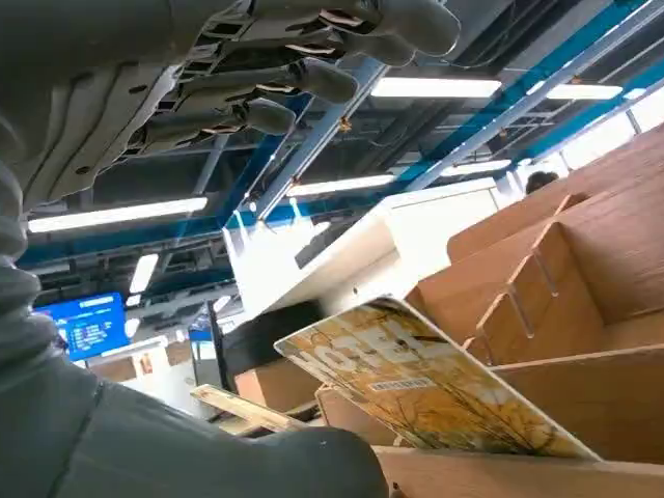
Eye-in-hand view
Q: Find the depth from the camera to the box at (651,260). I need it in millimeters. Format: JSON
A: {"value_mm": 169}
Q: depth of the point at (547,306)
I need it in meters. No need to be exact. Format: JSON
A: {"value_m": 0.17}
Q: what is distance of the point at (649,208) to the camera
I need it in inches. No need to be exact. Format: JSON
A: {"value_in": 7}
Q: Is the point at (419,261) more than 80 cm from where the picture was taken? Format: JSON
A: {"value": false}
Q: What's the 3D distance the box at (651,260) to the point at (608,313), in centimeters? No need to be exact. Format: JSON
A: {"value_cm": 3}
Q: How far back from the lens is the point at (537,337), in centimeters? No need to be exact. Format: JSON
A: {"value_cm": 16}
